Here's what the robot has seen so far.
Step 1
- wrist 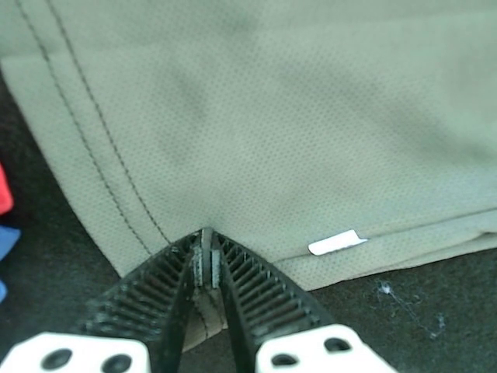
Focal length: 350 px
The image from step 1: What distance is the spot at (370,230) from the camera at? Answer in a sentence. The estimated depth of the spot at (370,230) from the camera is 149 mm.
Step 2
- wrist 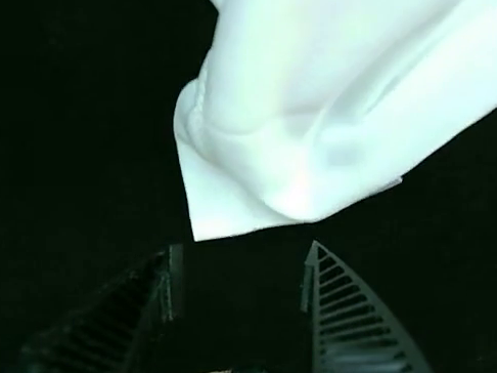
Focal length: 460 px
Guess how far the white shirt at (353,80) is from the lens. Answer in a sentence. The white shirt at (353,80) sits 143 mm from the camera.
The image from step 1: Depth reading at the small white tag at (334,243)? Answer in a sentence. The camera's distance to the small white tag at (334,243) comes out to 148 mm.
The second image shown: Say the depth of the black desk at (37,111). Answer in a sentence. The estimated depth of the black desk at (37,111) from the camera is 149 mm.
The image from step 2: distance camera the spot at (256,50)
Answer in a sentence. The camera depth at the spot at (256,50) is 130 mm.
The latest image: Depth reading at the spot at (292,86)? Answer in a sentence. Measured from the camera, the spot at (292,86) is 139 mm away.
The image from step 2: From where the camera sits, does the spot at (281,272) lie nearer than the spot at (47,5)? no
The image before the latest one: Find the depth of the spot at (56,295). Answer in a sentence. Looking through the camera, the spot at (56,295) is about 133 mm away.
